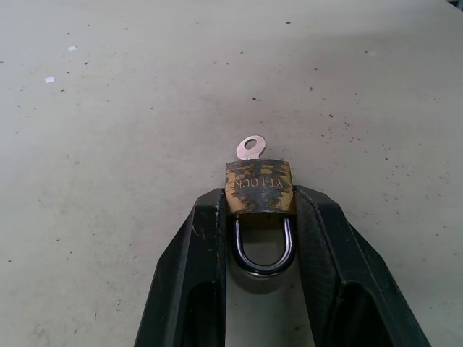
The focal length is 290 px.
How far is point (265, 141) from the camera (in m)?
0.122
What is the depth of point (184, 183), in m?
0.109
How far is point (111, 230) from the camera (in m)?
0.097
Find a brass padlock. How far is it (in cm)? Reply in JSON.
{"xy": [259, 186], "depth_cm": 9.1}
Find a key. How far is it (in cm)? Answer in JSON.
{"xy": [250, 148], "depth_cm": 11.6}
